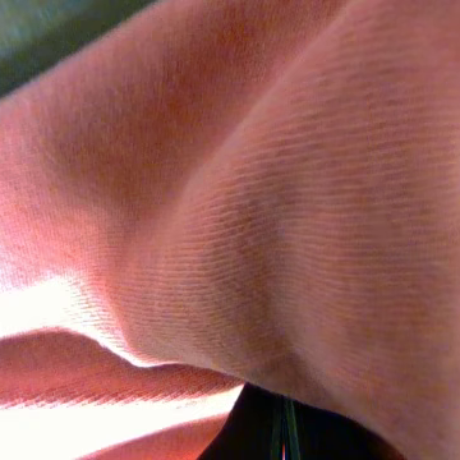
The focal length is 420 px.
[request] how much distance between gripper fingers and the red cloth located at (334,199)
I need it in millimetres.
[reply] 50
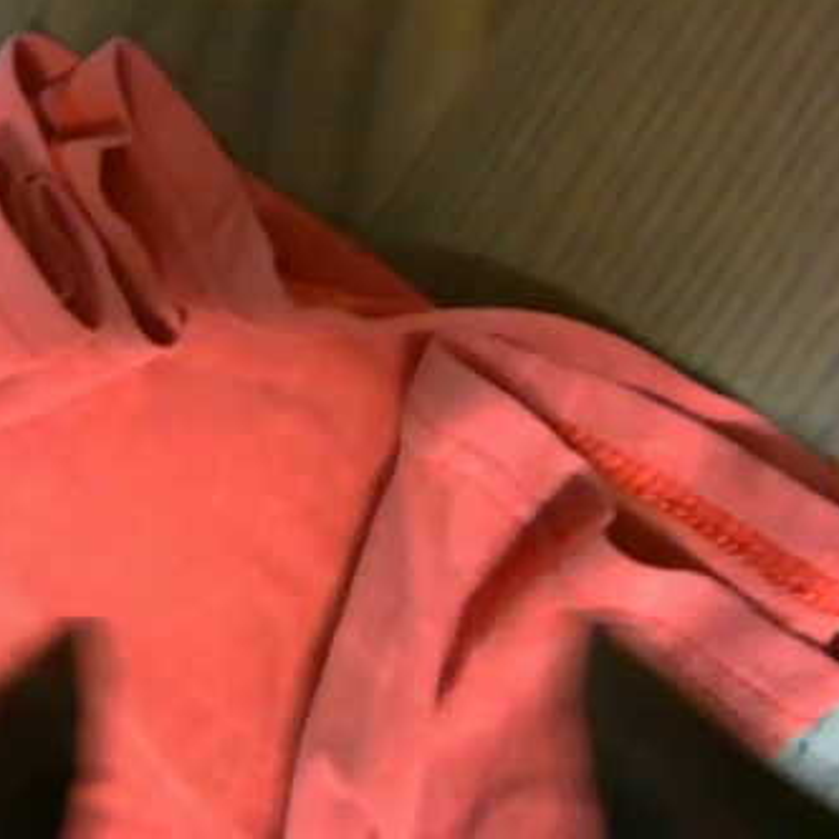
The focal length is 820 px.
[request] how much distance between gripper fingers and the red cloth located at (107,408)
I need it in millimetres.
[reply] 117
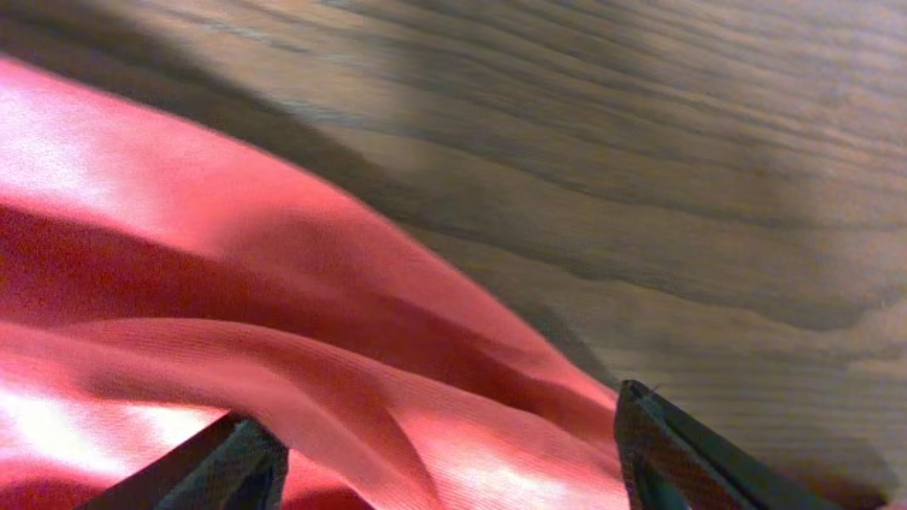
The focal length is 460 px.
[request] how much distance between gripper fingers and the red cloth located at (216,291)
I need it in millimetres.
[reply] 70
